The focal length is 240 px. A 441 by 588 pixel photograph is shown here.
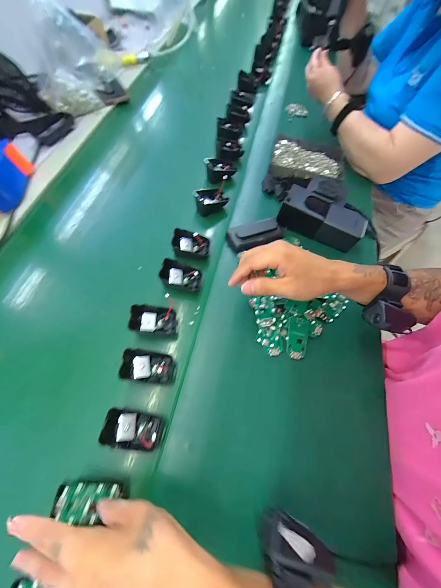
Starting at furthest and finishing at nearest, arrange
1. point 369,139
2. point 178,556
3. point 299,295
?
point 369,139
point 299,295
point 178,556

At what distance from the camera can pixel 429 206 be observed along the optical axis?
673mm

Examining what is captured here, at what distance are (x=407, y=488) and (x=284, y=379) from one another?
0.188m

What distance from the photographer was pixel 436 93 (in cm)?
47.7

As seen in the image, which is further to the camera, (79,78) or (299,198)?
(79,78)

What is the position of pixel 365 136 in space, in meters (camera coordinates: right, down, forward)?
(0.328, -0.355, 0.542)

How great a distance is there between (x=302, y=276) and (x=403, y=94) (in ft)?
1.847

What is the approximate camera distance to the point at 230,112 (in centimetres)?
62.5

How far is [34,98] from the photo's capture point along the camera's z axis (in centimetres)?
62.1

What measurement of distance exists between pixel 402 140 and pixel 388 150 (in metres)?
0.030

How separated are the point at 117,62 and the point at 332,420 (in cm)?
110.0

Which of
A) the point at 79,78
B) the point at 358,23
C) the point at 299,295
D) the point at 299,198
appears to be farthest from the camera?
the point at 358,23

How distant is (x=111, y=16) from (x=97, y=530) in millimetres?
1537

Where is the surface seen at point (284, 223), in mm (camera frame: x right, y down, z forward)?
(123, -136, 461)

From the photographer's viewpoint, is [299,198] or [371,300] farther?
[299,198]

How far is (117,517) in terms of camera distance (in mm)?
224

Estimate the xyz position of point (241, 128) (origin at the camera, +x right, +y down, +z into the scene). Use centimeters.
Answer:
(5.5, -44.2, 64.0)

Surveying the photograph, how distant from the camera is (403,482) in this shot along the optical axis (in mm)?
294

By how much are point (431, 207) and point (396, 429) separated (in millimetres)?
658

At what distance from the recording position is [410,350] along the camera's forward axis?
1.176 feet

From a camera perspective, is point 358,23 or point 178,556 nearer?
point 178,556

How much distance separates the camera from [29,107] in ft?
2.063

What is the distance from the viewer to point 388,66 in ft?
2.008
